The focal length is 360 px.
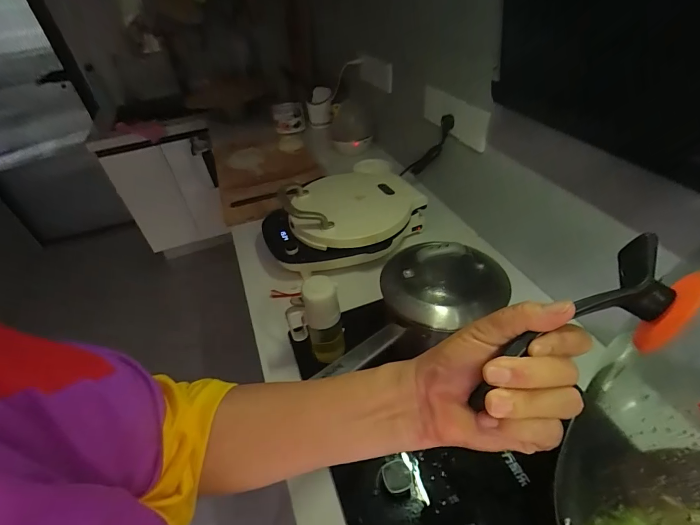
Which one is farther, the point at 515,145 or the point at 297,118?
the point at 297,118

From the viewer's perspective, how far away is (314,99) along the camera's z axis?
1.32m

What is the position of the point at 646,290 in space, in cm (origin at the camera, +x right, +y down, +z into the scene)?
(18.2, 1.8, 22.0)

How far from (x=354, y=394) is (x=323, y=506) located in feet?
1.05

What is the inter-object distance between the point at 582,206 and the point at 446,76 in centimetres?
63.7

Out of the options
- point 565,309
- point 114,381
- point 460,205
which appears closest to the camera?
point 565,309

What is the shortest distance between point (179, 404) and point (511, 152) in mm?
809

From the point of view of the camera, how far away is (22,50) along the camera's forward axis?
1.93 m

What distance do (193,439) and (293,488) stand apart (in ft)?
0.97

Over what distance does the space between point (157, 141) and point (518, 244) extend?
5.183 feet

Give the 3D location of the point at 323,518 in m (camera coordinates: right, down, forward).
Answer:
(-0.035, 0.344, 0.477)

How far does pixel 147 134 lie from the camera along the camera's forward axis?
1.60 m

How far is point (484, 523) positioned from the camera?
0.50m

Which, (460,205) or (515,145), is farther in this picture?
(460,205)

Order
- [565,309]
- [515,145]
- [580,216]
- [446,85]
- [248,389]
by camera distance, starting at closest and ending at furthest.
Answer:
[565,309] < [248,389] < [580,216] < [515,145] < [446,85]

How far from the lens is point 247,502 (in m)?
1.13

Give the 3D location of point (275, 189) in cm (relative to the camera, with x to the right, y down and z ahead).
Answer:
(-23.1, -22.5, 109.9)

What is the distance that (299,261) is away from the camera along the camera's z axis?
77.6 cm

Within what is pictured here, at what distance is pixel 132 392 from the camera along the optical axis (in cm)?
23.4

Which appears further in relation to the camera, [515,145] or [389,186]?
[389,186]

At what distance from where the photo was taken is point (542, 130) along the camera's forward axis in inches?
29.00

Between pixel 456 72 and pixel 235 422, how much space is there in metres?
1.00

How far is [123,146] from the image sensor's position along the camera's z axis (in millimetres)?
1544
